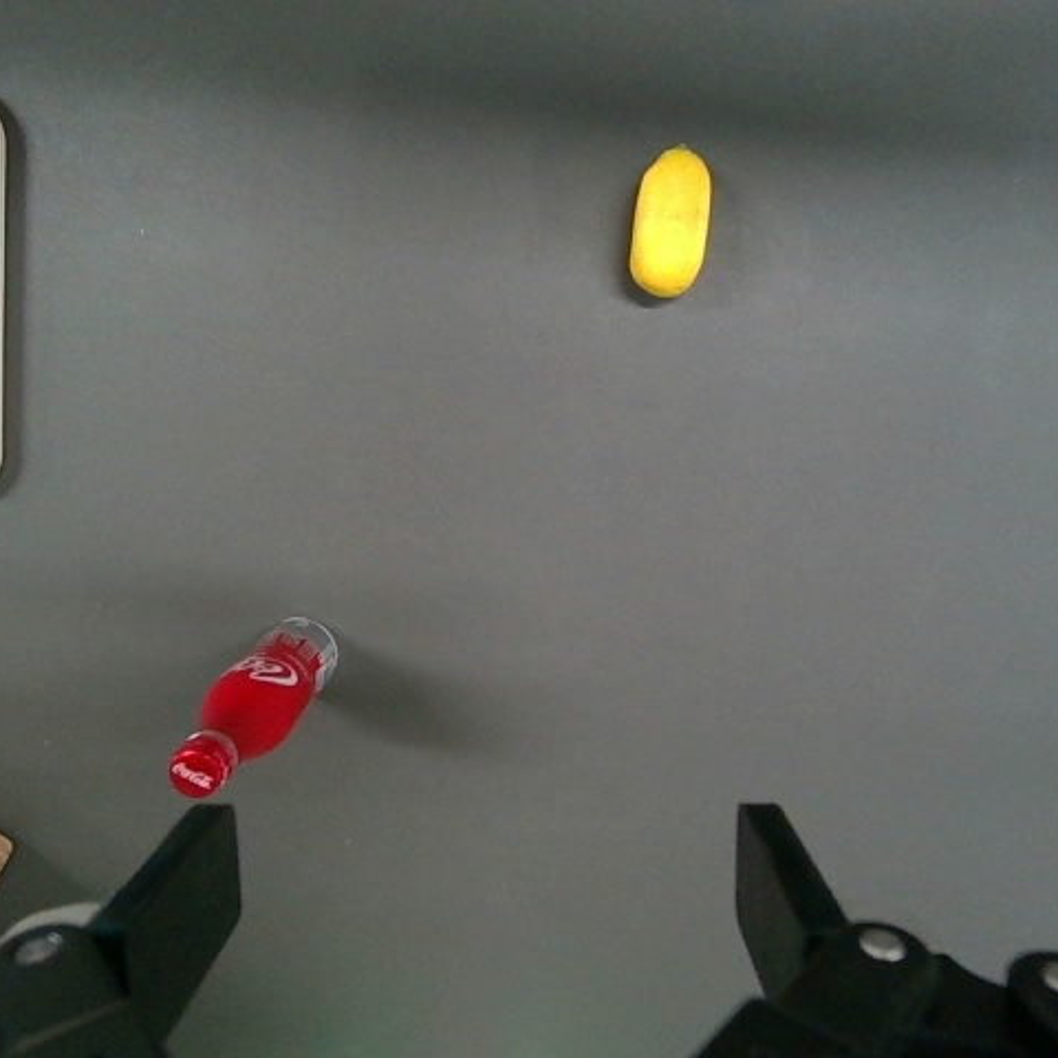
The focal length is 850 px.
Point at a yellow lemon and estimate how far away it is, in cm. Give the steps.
Pixel: (675, 219)
Opposite edges: (661, 299), (680, 146)
Size in the image = sqrt((680 - 661)**2 + (299 - 146)**2) = 154 px
True size ~ 9.2 cm
Depth = focal length * true size / size in the image = 850 * 9.2 / 154 = 50.8 cm
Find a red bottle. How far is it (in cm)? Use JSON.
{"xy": [250, 704], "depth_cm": 47.5}
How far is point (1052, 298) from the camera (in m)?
0.564
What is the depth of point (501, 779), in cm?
62.2
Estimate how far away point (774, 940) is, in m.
0.116
